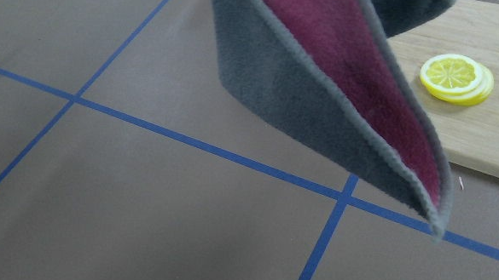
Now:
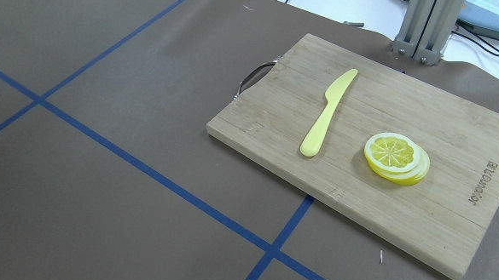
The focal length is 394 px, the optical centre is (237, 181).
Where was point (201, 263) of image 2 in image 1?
[274, 223]
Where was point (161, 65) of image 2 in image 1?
[186, 41]
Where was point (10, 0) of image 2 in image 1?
[23, 11]
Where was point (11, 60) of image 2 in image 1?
[38, 67]
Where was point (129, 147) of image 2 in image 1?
[173, 126]
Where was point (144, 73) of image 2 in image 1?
[171, 52]
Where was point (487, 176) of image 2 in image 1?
out of view
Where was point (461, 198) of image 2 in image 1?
out of view
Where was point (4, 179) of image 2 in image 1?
[60, 179]
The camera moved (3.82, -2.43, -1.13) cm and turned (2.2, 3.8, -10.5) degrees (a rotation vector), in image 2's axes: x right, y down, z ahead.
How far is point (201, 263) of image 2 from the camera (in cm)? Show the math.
In image 1: (274, 223)
Lens distortion: small
With the camera's turn undone = (274, 223) rotated by (-2.2, -3.8, 10.5) degrees = (238, 242)
Shift in x = 238 - 201 = 37 px
Pixels from centre = 238 - 237 = 1 px
Depth = (focal length * move right - pixels from centre * move ahead) / shift = (394 * 3.82 - 1 * (-1.13)) / 37 = (1505.08 - (-1.13)) / 37 = 1506.21 / 37 = 40.7 cm
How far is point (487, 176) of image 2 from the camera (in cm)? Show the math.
In image 1: out of view, so can't triangulate
Depth by eye: about 44.0 cm
